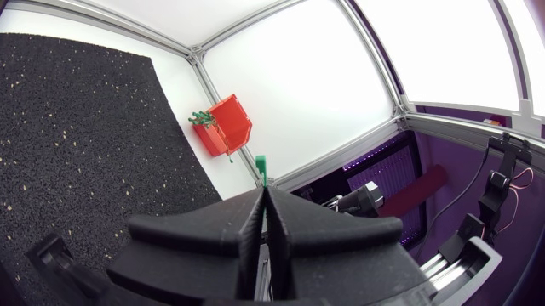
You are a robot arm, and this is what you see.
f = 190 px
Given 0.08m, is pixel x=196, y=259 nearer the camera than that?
Yes

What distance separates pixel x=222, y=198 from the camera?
About 0.517m

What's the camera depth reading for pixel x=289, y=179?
About 0.843m

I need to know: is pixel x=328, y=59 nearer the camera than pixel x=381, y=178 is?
Yes

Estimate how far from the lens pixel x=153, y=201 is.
About 0.274m

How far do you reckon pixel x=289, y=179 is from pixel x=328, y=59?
About 0.565m

